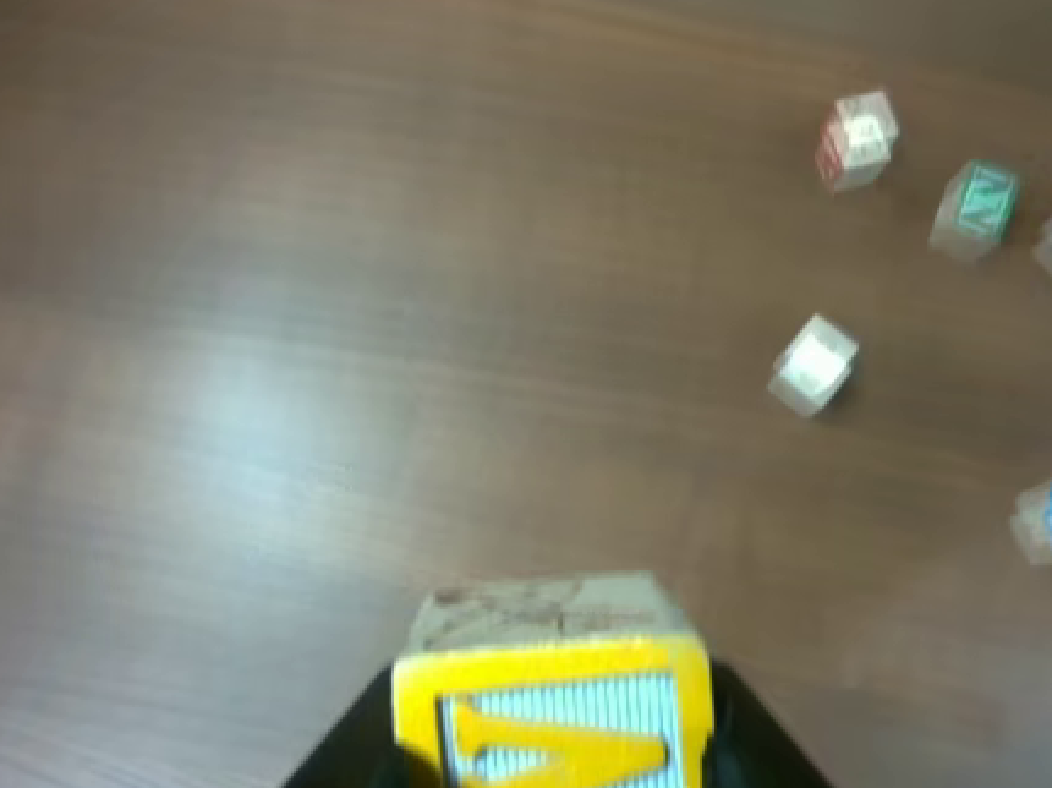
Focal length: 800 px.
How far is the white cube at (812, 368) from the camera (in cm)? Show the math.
Actual size ~ 4.9 cm
Endpoints: (786, 401), (840, 334)
Size in pixels = sqrt((840 - 786)**2 + (401 - 334)**2) = 86 px
Depth = focal length * actual size / size in pixels = 800 * 4.9 / 86 = 45.6 cm
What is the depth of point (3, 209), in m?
0.48
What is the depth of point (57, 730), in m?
0.42
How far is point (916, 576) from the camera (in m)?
0.43
